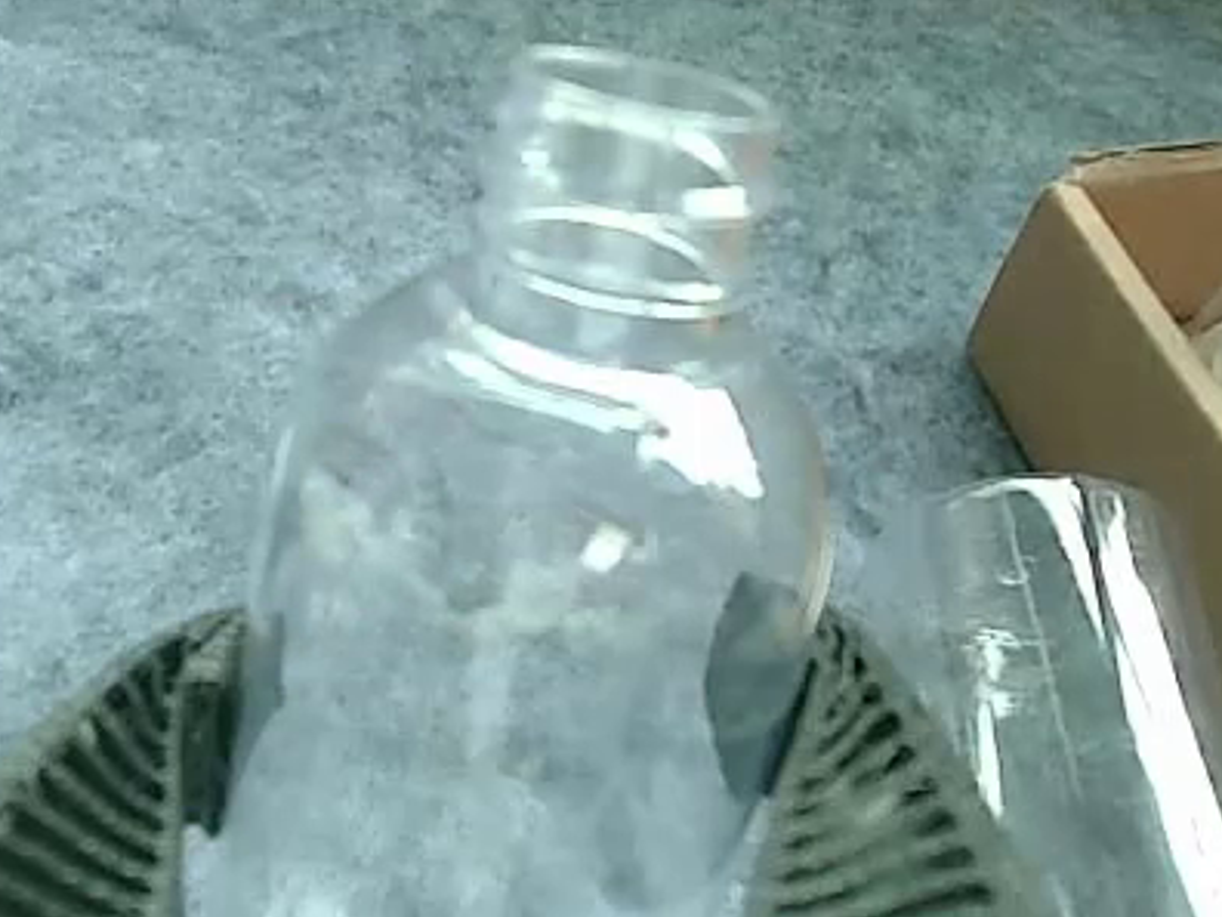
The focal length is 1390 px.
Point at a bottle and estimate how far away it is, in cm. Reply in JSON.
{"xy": [547, 544], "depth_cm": 11.2}
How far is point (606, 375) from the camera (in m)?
0.114
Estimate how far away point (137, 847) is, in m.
0.099
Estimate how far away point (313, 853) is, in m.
0.121
